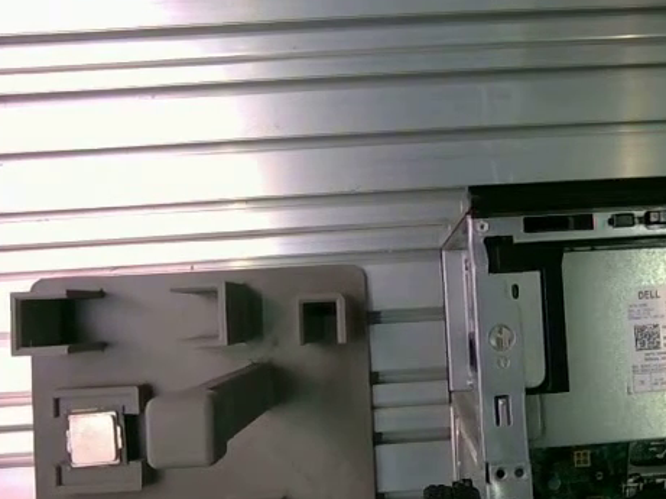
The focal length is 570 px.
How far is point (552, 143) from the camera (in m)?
0.389
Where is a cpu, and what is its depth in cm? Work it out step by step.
Location: (93, 437)
Edges: (67, 438), (122, 438)
Apparent size = 122 − 67 = 55 px
Real size ≈ 3.4 cm
Distance = focal length × real size ÷ apparent size = 570 × 3.4 ÷ 55 = 35.2 cm
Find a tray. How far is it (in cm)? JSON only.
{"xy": [319, 434], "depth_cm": 37.3}
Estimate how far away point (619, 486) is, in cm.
36.1
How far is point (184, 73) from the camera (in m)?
0.385
